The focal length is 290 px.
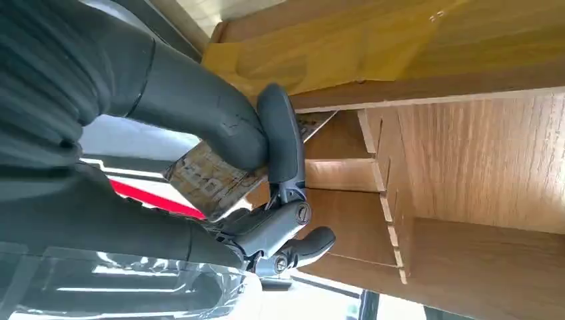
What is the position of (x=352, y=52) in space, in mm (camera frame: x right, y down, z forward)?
(28, -45, 118)

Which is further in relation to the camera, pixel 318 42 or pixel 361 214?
pixel 361 214

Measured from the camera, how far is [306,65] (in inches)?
5.12

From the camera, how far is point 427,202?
20.3 centimetres

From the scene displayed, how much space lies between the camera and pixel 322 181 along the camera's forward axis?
23.4cm

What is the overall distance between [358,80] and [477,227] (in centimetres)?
15.7

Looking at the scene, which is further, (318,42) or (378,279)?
(378,279)

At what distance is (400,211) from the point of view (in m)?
0.17

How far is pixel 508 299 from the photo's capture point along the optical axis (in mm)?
175

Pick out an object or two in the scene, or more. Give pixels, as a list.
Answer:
- card (220, 180)

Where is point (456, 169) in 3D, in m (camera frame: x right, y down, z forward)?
(0.104, 0.004, 0.172)

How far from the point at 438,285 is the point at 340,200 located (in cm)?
8.8

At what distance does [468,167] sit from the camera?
0.17 meters

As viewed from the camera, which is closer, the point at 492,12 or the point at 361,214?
the point at 492,12

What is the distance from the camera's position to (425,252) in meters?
0.21

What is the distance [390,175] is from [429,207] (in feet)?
0.26

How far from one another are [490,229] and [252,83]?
0.18 metres

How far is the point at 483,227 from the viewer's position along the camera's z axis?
19.6 centimetres
